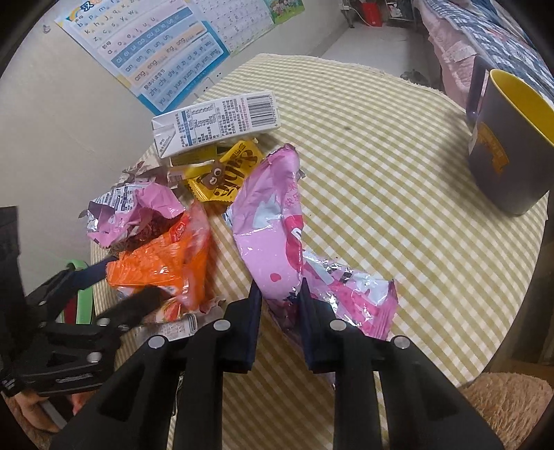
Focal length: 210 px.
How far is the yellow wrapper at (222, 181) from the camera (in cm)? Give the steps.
Real size ≈ 6.8 cm
Edge pixels: (198, 199), (261, 152)
Size in the image = √((261 − 198)² + (199 − 152)²) = 79 px
Distance from the camera = focal length × real size ÷ size in the image = 210 × 6.8 ÷ 79 = 18.1 cm
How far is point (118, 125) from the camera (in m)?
0.42
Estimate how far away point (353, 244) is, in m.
0.14
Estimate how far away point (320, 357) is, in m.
0.07
